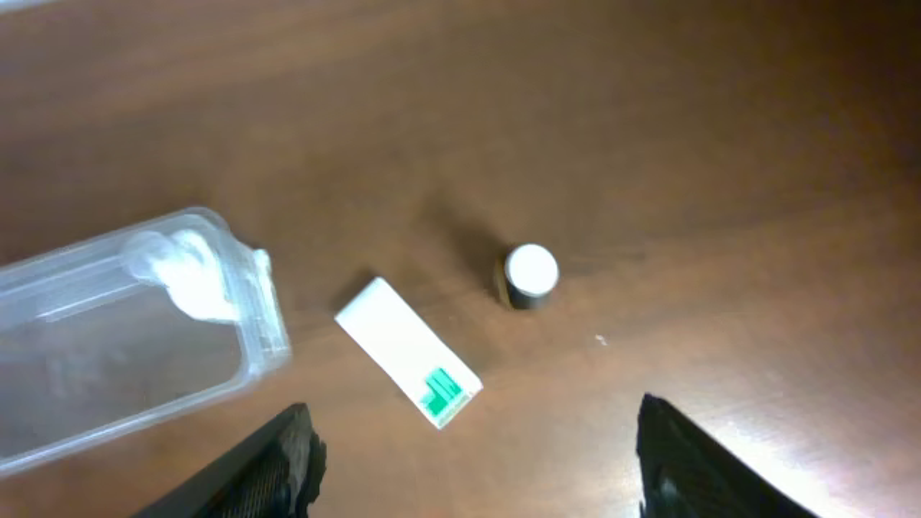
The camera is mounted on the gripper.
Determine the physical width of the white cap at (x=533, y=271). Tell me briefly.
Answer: The width of the white cap at (x=533, y=271) is 0.036 m.
